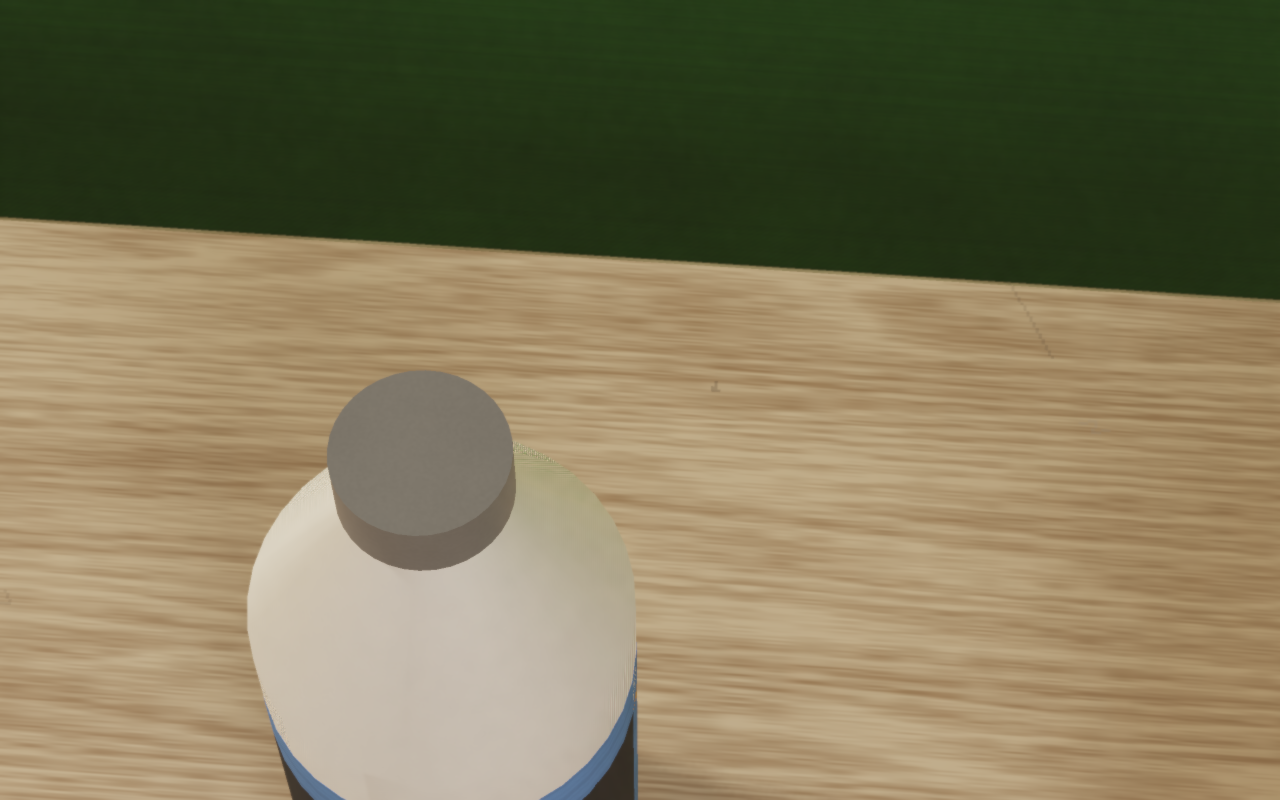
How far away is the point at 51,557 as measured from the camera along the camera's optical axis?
0.70 metres

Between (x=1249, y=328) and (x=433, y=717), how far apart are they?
0.28 m

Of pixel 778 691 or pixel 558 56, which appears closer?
pixel 778 691

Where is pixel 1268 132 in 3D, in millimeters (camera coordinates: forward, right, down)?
(993, 201, -86)

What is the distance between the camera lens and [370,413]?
50.2cm

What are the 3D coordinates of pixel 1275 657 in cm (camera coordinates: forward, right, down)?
(68.9, 14.1, 5.7)

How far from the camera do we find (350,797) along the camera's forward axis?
1.806 ft

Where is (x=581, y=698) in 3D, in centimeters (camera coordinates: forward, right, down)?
(53.7, -1.0, 5.2)

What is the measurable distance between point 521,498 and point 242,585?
0.19 meters

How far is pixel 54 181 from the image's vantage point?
107.7 cm

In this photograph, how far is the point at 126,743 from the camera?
0.68 meters

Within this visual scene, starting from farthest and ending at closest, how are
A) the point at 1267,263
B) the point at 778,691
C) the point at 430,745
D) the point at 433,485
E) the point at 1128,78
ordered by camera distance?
the point at 1267,263, the point at 1128,78, the point at 778,691, the point at 430,745, the point at 433,485

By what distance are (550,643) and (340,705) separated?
0.123 ft

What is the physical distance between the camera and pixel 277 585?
0.54 metres

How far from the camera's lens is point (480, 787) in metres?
0.54

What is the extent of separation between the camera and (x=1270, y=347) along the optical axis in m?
0.73

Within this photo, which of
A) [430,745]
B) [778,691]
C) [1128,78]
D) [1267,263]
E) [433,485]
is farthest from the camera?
[1267,263]

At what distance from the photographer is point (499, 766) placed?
534 millimetres

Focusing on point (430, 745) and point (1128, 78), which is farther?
point (1128, 78)

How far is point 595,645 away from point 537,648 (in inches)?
0.57

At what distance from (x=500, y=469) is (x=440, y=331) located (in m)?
0.23

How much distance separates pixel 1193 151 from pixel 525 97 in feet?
0.71

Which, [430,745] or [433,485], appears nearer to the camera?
[433,485]
